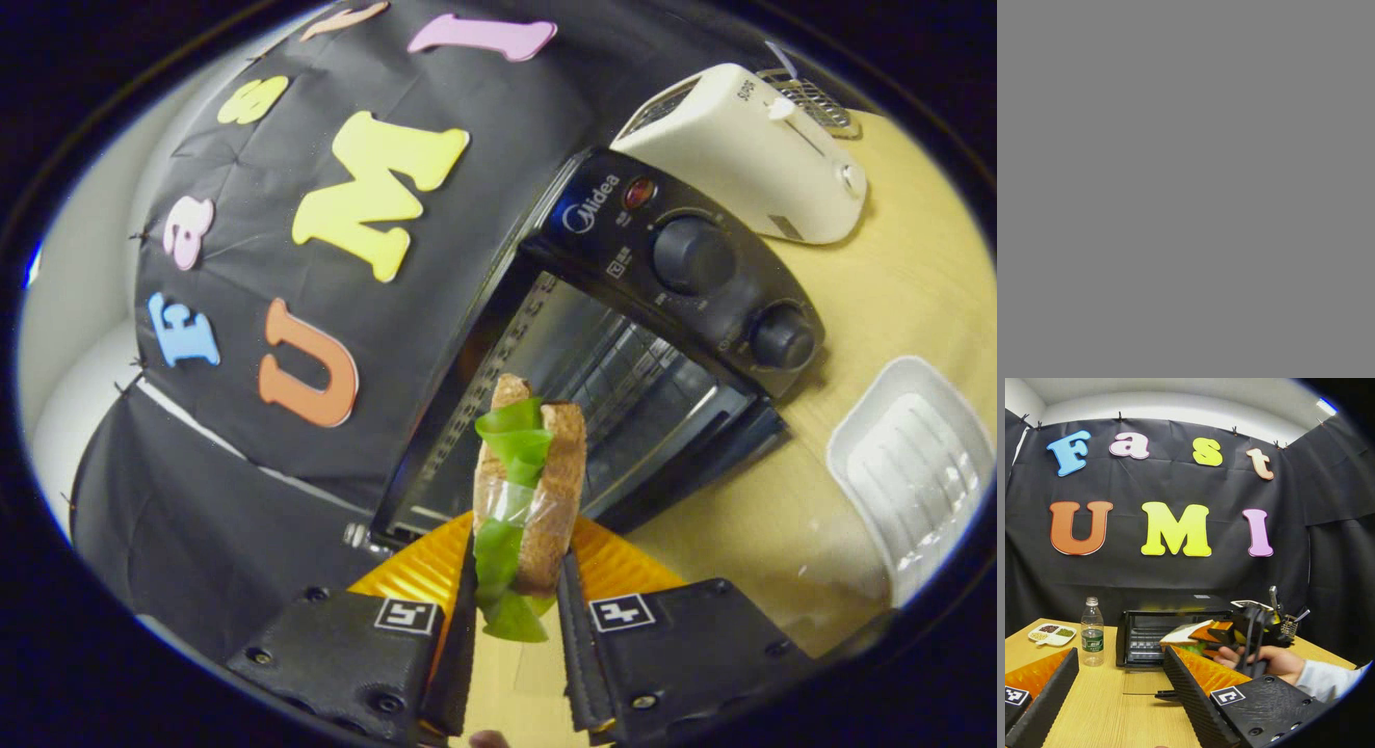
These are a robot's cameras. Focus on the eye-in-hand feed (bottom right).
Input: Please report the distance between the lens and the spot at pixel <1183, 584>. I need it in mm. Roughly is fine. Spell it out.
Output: eight hundred sixty-six millimetres
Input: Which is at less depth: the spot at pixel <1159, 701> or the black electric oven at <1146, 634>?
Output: the spot at pixel <1159, 701>
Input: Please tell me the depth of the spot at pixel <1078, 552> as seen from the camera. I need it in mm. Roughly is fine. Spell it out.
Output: seven hundred thirty-nine millimetres
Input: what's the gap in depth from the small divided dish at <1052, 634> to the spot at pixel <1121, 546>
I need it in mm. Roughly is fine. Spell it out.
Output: three hundred forty-two millimetres
